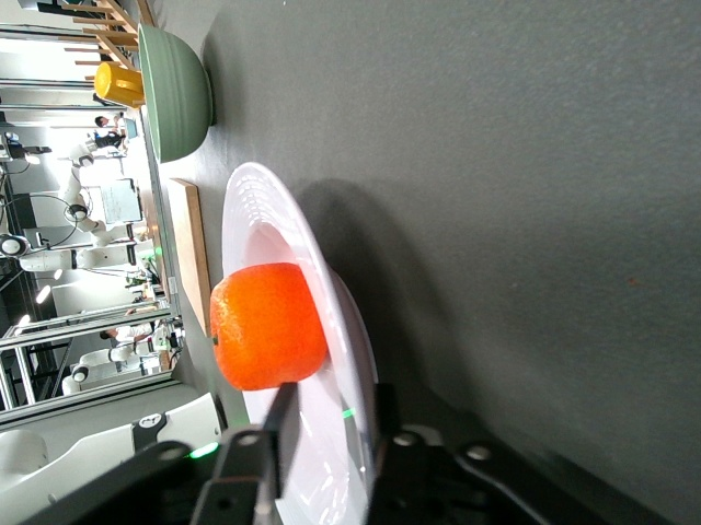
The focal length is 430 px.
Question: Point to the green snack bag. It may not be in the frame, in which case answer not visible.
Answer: not visible

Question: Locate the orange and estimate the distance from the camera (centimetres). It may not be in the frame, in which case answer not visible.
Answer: [268, 326], 20cm

